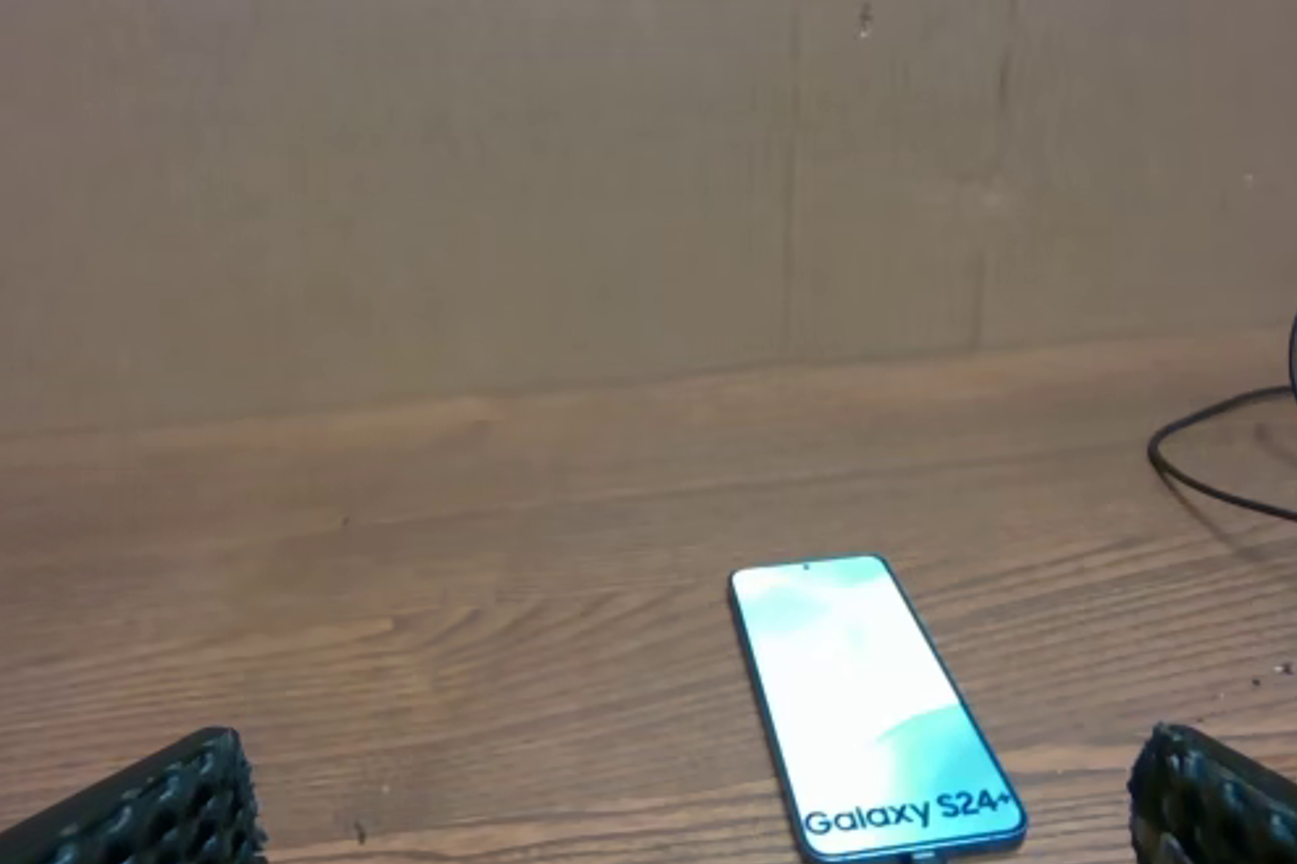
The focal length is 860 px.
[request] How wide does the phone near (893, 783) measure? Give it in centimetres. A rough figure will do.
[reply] 7
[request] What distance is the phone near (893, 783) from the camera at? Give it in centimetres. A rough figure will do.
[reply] 29
